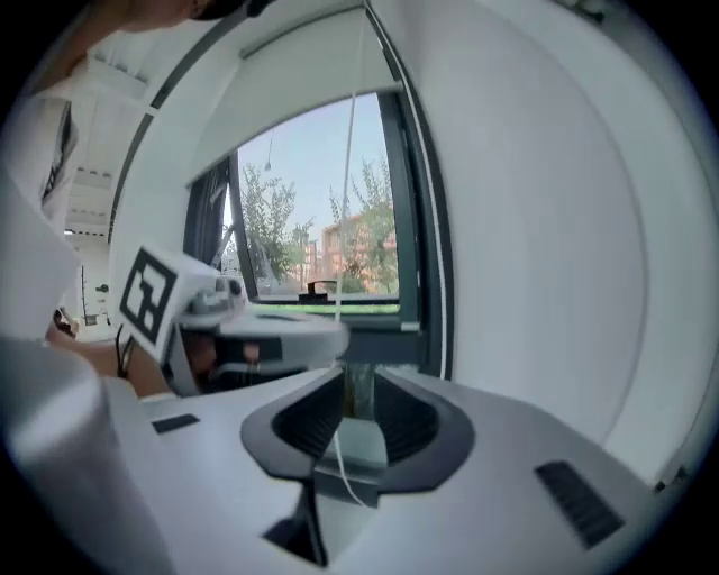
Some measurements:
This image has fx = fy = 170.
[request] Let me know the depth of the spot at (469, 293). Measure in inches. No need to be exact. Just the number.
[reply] 7
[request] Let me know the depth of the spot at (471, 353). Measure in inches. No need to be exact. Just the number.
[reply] 7
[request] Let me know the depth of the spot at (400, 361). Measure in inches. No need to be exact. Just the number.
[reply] 12
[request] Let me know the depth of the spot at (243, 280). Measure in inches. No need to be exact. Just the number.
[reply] 26
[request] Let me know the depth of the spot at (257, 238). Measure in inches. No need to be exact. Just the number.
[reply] 24
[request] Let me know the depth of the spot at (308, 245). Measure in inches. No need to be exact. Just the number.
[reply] 22
